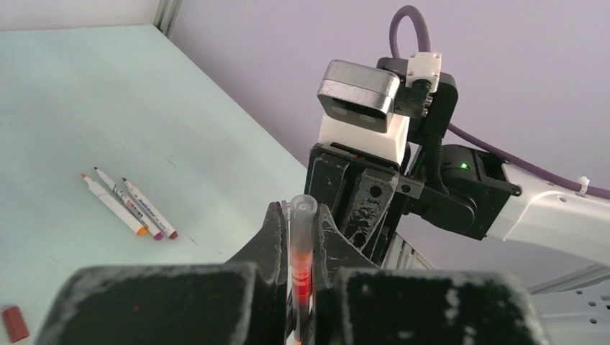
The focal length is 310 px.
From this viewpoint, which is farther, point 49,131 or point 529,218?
point 49,131

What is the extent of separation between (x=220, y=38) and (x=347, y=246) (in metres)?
0.712

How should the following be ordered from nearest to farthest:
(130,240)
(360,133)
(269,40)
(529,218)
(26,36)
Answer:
(360,133) < (529,218) < (130,240) < (26,36) < (269,40)

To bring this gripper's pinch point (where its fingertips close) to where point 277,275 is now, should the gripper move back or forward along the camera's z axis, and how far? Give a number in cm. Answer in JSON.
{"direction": "back", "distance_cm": 8.0}

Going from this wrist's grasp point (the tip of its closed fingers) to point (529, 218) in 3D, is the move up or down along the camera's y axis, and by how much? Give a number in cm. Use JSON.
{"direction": "down", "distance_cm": 2.1}

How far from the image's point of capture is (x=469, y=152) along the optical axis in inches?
11.60

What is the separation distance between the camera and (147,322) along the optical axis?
31mm

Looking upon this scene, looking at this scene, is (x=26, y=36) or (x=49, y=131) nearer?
(x=49, y=131)

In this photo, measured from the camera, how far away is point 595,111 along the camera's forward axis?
0.499 metres

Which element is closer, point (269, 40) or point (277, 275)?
point (277, 275)

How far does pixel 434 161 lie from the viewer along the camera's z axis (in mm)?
255

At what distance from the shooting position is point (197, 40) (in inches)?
28.20

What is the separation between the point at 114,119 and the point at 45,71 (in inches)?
4.66

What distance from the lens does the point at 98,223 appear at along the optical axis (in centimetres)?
38.0

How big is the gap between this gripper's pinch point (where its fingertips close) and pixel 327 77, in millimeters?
77

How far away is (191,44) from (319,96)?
668 mm

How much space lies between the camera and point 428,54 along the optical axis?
6.88 inches

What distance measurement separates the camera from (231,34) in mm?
679

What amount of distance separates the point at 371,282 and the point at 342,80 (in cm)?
15.2

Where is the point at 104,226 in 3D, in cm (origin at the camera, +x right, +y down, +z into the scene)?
(-25.3, 6.7, 38.2)

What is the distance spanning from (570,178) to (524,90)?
0.598 ft

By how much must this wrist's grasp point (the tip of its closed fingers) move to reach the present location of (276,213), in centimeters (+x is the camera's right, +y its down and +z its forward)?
(-1.0, -0.2, -2.4)

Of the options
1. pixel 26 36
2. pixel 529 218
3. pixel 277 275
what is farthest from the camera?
pixel 26 36

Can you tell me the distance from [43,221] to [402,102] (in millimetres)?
406

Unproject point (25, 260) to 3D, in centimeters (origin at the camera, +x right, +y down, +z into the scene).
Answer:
(-29.3, 9.1, 31.9)

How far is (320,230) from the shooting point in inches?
4.18

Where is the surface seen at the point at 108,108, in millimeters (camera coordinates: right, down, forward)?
(-317, -102, 488)
